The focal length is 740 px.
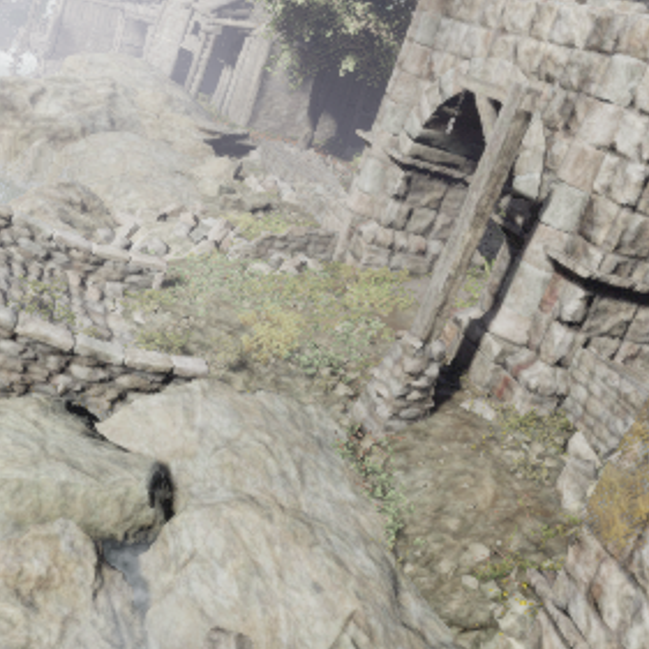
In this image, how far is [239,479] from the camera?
8.89 m

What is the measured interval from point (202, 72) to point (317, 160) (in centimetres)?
1848

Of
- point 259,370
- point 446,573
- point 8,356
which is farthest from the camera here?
point 259,370

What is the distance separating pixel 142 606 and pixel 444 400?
202 inches

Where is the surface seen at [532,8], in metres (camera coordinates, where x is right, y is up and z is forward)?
(3.51, 5.37, 11.99)

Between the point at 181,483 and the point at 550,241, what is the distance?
20.1 ft

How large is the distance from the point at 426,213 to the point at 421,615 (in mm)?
9413

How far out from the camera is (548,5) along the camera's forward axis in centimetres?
1165

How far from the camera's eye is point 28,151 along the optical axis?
2309 centimetres

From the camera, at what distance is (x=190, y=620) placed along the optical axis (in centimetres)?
737

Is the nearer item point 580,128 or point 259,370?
point 580,128

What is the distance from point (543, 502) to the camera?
9.04 meters

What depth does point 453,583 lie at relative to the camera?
831cm

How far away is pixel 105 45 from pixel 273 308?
58.1 metres

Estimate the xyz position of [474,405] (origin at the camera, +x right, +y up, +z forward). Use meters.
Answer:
(2.13, -1.09, 10.72)

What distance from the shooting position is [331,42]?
2968cm

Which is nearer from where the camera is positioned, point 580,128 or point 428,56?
point 580,128

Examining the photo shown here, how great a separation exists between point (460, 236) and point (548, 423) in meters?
3.06

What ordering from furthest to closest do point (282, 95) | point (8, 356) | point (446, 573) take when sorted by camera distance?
point (282, 95)
point (8, 356)
point (446, 573)

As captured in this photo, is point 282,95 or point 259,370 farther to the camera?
point 282,95

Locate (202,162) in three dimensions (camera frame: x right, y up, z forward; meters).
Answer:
(-3.91, 5.27, 23.19)

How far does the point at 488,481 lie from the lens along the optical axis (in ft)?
30.7

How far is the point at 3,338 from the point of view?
370 inches
